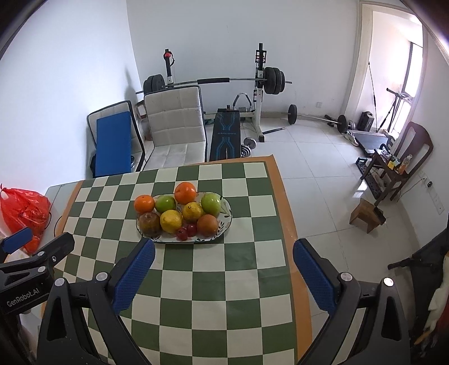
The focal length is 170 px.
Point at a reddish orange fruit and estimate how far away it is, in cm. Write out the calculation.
Pixel: (207, 224)
Endpoints: (207, 214), (207, 237)
Size in the image = 237 - 214 = 23 px
Real size ≈ 5.7 cm
Distance = focal length · real size / size in the image = 170 · 5.7 / 23 = 42.1 cm
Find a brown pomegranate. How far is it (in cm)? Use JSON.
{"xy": [150, 223], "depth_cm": 41.4}
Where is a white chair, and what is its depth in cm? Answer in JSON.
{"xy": [175, 123], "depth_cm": 111.5}
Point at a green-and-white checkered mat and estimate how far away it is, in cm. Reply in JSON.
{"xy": [202, 280], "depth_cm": 37.8}
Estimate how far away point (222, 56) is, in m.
1.584
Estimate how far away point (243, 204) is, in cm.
51.5
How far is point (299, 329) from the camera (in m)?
0.279
